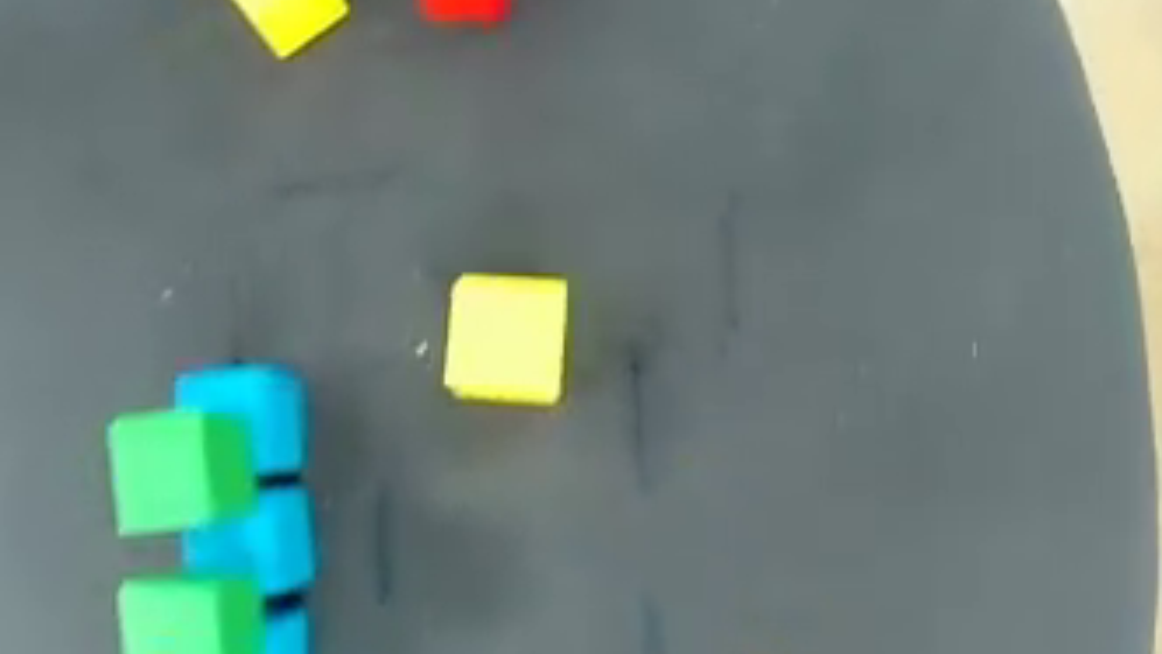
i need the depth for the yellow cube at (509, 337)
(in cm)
20.2 cm
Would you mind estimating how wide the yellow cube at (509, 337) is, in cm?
3.4 cm
